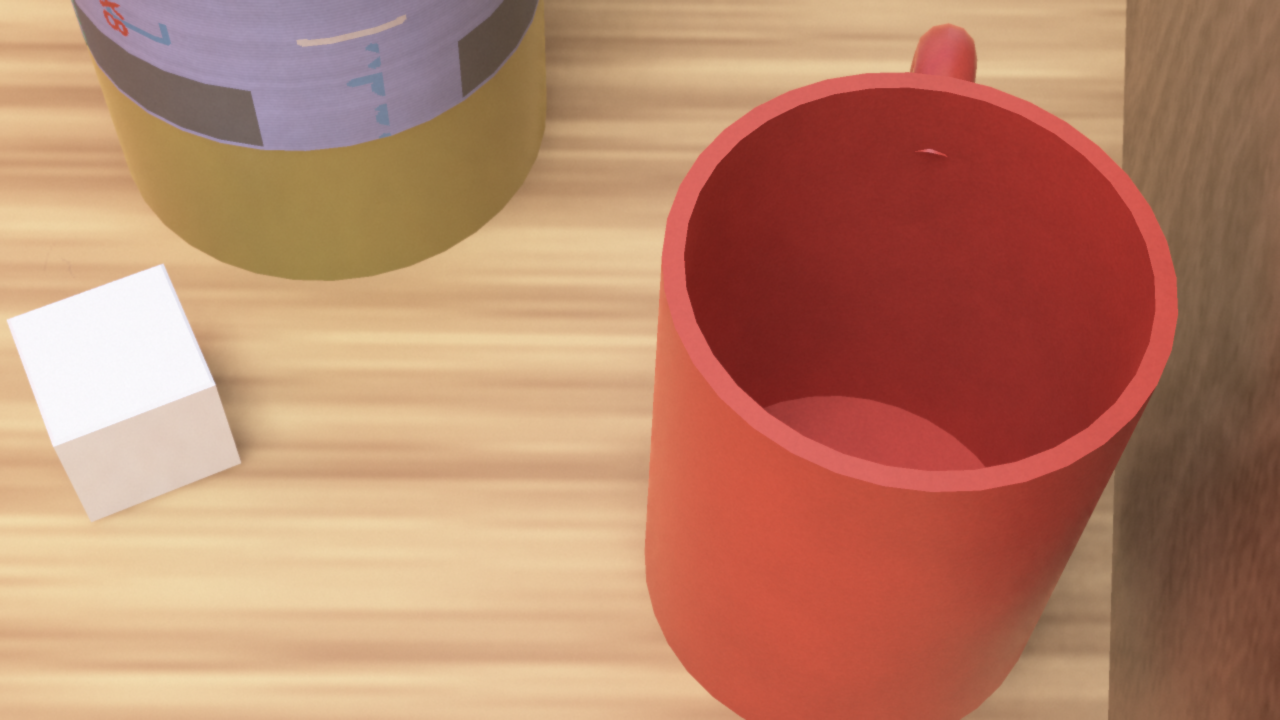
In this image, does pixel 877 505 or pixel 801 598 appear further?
pixel 801 598

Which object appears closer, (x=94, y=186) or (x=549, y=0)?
(x=94, y=186)

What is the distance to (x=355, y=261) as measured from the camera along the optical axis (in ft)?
1.137

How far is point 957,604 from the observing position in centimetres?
25.6

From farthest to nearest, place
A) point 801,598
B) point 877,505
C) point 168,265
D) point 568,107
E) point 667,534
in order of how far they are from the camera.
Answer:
point 568,107 → point 168,265 → point 667,534 → point 801,598 → point 877,505

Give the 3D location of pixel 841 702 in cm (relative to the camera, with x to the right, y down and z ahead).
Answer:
(3.2, 5.5, 28.5)

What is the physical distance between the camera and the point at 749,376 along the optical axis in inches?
12.58

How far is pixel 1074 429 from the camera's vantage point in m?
0.284

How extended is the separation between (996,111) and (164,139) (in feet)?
0.502

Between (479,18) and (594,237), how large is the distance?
0.061 m

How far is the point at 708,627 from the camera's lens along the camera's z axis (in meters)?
0.287

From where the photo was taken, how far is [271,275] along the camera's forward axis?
1.151 ft

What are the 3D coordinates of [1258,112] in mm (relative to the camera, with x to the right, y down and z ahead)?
(92, -37, 267)

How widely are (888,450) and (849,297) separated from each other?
0.036 metres

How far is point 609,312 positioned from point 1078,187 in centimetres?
11.3

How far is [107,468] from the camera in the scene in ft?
1.015

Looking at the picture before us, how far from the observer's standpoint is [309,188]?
32.6 cm
